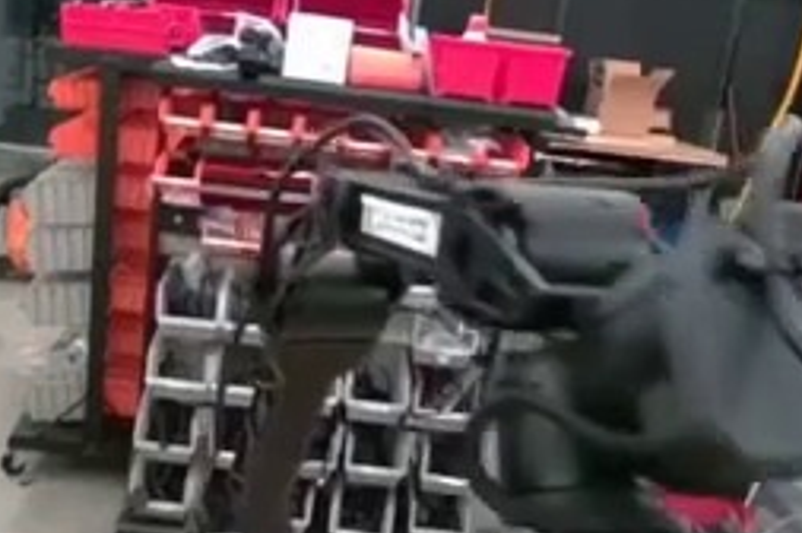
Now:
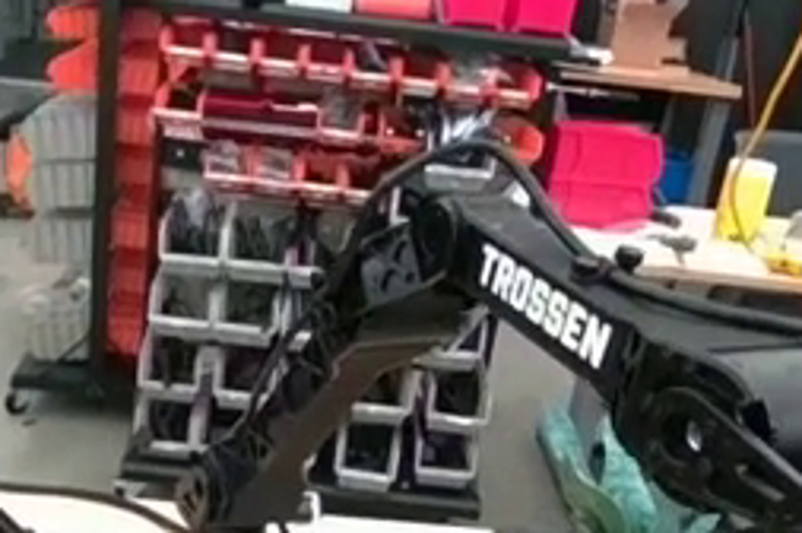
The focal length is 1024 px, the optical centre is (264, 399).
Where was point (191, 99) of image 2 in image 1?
[189, 167]
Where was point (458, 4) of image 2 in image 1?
[448, 77]
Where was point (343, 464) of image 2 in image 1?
[338, 525]
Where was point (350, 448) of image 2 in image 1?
[344, 510]
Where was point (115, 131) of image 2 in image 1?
[114, 197]
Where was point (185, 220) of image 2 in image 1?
[182, 284]
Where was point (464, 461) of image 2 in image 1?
[458, 523]
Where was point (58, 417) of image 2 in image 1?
[55, 477]
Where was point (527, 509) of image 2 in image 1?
out of view
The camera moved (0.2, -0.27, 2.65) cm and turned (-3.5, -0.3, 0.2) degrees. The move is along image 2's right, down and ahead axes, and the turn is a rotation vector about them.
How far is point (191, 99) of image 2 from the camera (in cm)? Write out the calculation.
Match in image 1: (189, 167)
Lens distortion: small
With the camera's turn undone = (189, 167) rotated by (3.5, 0.3, -0.2) degrees = (192, 101)
Disparity in y = 101 - 99 = 2 px, too small to triangulate
Depth by eye ≈ 233.3 cm
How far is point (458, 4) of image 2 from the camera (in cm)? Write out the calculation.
Match in image 1: (448, 77)
Lens distortion: small
With the camera's turn undone = (448, 77) rotated by (3.5, 0.3, -0.2) degrees = (456, 6)
Disparity in x = 456 - 458 = -2 px, too small to triangulate
Depth by eye ≈ 213.7 cm
